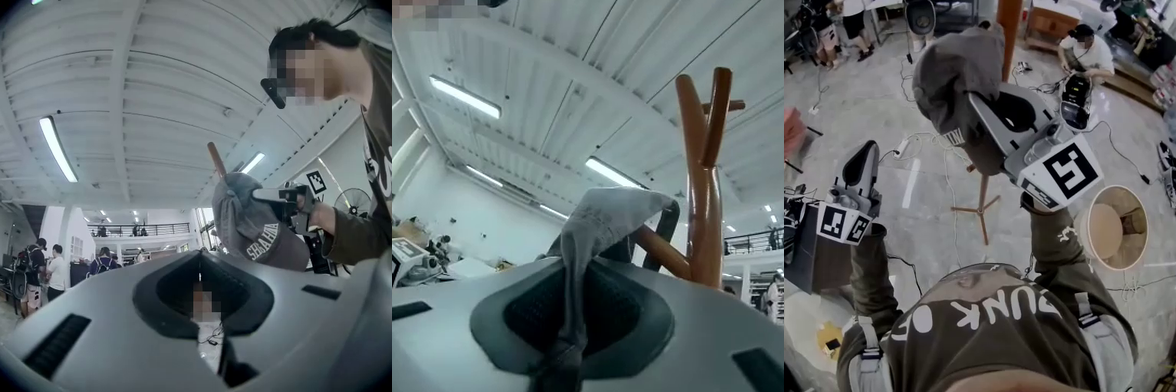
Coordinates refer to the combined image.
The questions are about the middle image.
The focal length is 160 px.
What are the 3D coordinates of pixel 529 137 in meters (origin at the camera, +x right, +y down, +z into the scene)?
(-0.943, -0.952, 2.440)

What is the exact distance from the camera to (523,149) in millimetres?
2740

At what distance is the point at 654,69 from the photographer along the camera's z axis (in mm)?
1068

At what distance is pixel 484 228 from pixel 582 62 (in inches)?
205.40

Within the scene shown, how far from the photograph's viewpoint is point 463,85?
57.55 inches

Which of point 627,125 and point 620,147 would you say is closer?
point 627,125

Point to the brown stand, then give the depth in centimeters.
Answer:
(705,191), 13.5 centimeters

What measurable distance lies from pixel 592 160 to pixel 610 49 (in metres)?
1.22

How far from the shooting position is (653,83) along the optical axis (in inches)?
47.11

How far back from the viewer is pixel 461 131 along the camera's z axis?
2893 mm

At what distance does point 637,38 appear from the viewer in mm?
883

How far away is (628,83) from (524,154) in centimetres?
215.8

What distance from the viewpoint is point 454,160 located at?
4294mm

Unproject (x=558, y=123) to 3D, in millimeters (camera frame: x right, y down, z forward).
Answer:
(-390, -951, 2002)

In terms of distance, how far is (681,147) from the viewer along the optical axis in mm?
1582

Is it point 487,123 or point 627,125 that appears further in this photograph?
point 487,123

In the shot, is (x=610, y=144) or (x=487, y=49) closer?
(x=487, y=49)

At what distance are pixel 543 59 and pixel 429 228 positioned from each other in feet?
19.12
